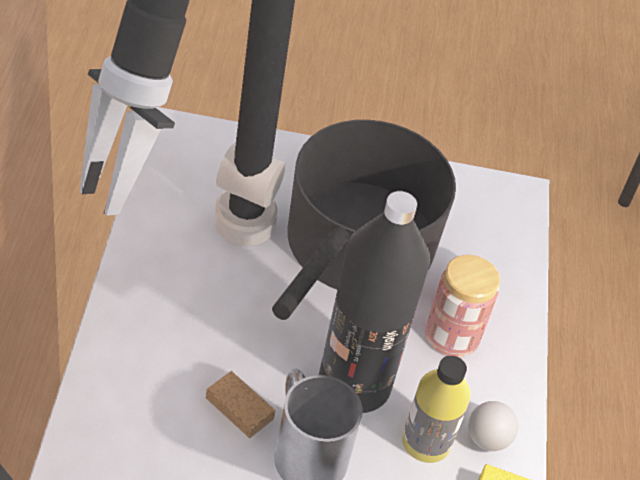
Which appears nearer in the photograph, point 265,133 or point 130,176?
point 130,176

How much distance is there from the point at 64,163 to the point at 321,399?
56.37 inches

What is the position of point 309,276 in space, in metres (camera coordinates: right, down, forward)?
(-0.012, 0.041, 1.424)

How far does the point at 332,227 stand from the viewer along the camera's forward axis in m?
1.51

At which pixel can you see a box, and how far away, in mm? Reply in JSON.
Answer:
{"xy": [240, 404], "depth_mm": 1435}

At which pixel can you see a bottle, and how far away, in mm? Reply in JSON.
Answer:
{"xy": [376, 302], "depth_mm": 1320}

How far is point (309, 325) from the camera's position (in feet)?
5.08

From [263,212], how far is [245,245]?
4.7 centimetres

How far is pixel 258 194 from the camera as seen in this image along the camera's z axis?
5.073 ft

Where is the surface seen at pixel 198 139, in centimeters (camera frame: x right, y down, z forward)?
(-16.5, -13.6, 173.2)

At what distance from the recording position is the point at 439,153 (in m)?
1.61

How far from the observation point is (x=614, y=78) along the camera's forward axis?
10.197 feet

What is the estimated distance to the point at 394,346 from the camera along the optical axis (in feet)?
4.55

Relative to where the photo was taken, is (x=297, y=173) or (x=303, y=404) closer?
(x=303, y=404)

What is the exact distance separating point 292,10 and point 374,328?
0.35 m

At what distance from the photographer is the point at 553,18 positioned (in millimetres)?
3234

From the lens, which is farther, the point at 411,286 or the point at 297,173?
the point at 297,173

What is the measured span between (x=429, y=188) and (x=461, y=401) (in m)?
0.37

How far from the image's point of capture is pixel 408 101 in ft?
9.69
